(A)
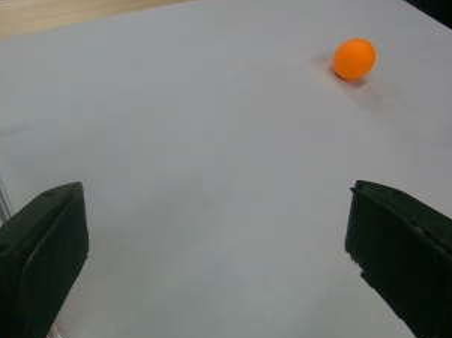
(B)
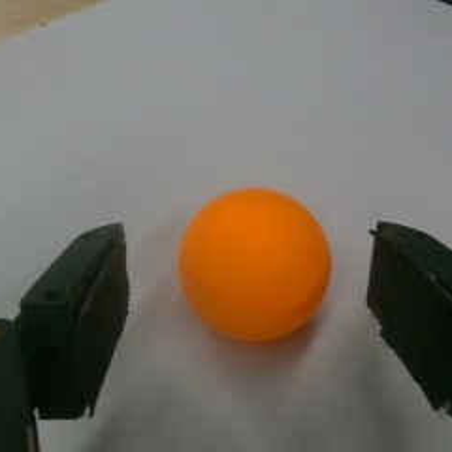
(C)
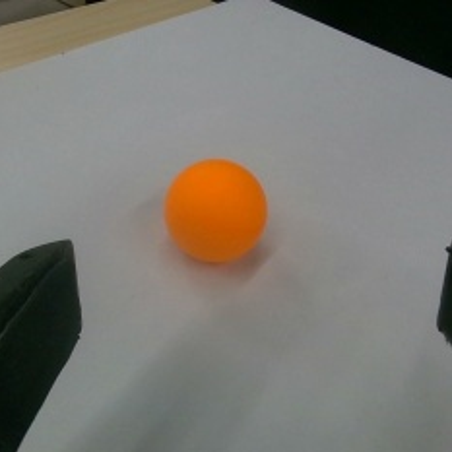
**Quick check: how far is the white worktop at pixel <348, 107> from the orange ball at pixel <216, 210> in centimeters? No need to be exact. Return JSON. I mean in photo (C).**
{"value_cm": 16}

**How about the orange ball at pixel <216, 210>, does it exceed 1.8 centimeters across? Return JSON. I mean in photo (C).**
{"value": true}

